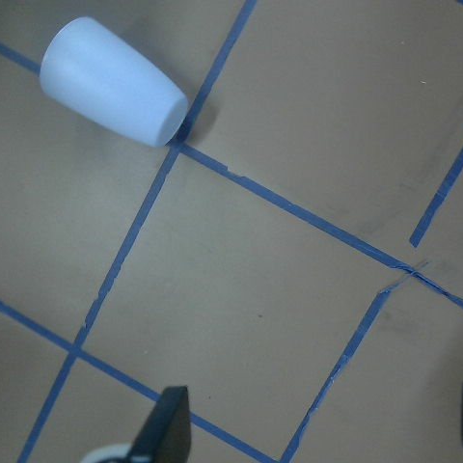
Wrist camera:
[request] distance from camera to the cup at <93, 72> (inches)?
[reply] The camera is 14.3in from the cup at <93, 72>.
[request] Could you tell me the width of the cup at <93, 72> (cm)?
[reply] Just about 7.0cm.
